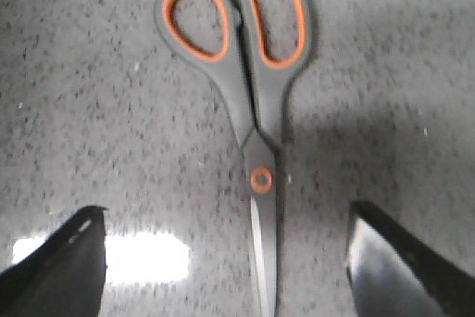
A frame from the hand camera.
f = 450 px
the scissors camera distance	23 cm
